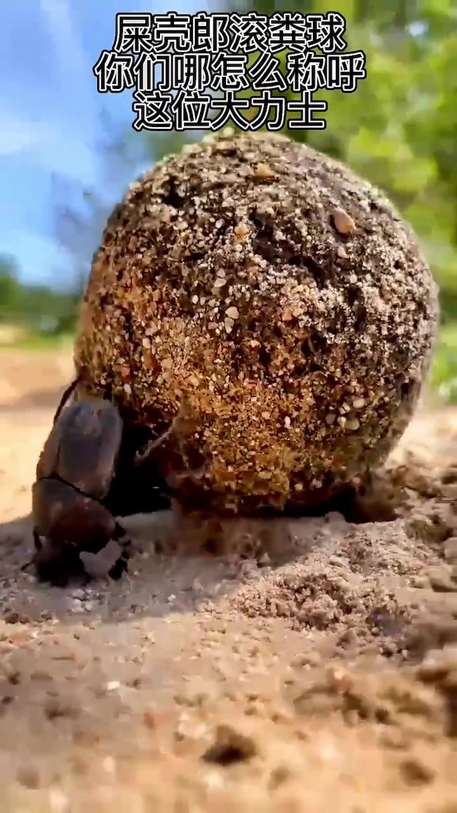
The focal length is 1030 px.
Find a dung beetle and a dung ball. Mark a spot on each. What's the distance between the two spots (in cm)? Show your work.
Dung beetle: pixel (87, 493), depth ~ 11.8 cm
Dung ball: pixel (257, 321), depth ~ 11.5 cm
Gap in the image plane ~ 2.7 cm
Depth gap = 11.8 - 11.5 = 0.3 cm
Total distance = sqrt(gap in the image plane**2 + depth gap**2) = sqrt(2.7**2 + 0.3**2) = 2.7 cm
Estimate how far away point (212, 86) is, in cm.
15.1
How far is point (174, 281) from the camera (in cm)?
11.8
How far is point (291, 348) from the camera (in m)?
0.115
